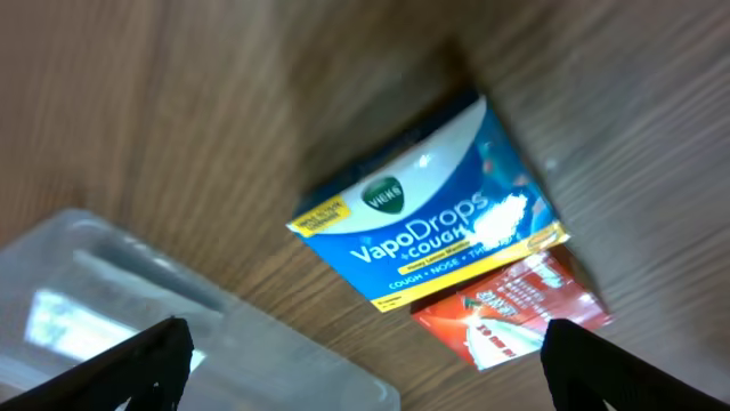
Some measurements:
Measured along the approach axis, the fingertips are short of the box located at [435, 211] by 8.1 cm.
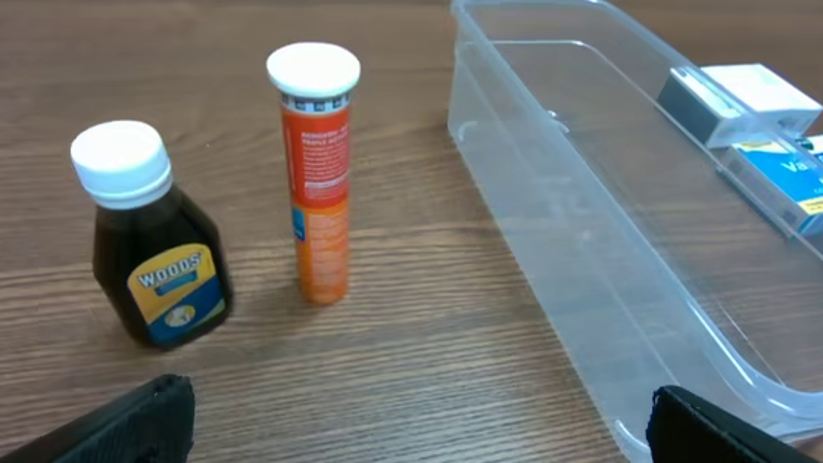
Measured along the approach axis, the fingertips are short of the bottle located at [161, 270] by 10.1 cm.
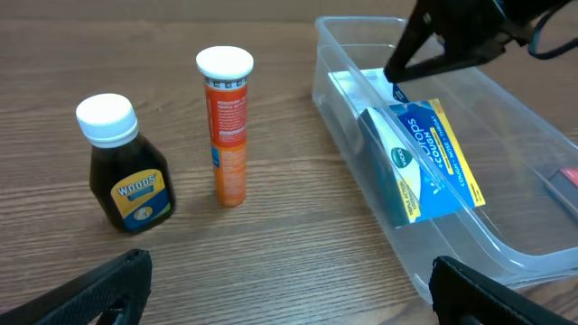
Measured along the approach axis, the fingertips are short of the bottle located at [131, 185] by 10.1 cm.
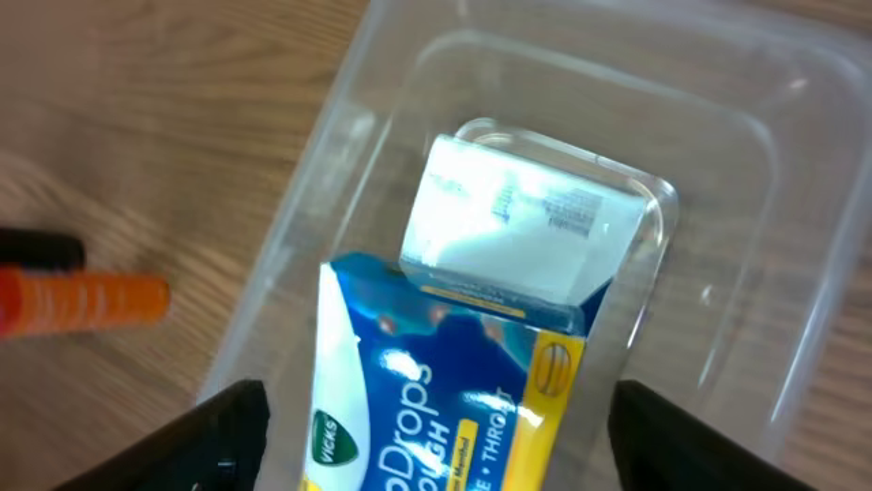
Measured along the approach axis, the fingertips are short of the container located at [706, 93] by 13.6 cm.
